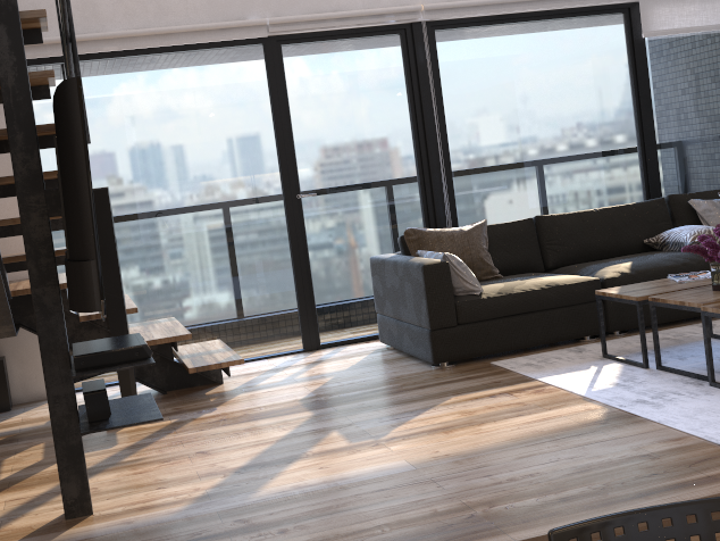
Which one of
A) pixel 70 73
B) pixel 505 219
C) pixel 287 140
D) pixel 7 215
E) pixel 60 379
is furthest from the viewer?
pixel 505 219

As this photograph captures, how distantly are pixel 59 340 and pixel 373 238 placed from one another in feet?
10.9

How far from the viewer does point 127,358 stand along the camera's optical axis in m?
3.55

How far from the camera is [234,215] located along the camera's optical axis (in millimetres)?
6405

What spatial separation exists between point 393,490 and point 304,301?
310cm

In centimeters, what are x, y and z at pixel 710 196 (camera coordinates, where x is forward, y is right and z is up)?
(676, 233, 50)

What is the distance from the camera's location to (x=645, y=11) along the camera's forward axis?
23.2 feet

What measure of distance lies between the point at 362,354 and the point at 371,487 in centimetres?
265

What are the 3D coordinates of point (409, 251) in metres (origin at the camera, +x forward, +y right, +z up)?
(6.18, 0.30, 0.12)

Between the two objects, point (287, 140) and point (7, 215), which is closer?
point (7, 215)

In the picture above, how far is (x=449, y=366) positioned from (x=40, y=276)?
8.44ft

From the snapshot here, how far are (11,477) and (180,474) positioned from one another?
32.6 inches

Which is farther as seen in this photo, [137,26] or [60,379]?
[137,26]

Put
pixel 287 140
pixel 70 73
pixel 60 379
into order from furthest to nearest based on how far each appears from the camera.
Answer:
pixel 287 140
pixel 70 73
pixel 60 379

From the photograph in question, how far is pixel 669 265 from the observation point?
19.3ft

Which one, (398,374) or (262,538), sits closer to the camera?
(262,538)

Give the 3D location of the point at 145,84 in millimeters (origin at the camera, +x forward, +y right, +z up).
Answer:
(6203, -1333, 1156)

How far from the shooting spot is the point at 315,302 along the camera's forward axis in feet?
21.7

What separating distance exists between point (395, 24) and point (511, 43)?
85 centimetres

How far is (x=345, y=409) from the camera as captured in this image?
4.83 meters

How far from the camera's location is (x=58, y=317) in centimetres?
361

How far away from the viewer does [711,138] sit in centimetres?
739

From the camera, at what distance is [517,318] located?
560cm
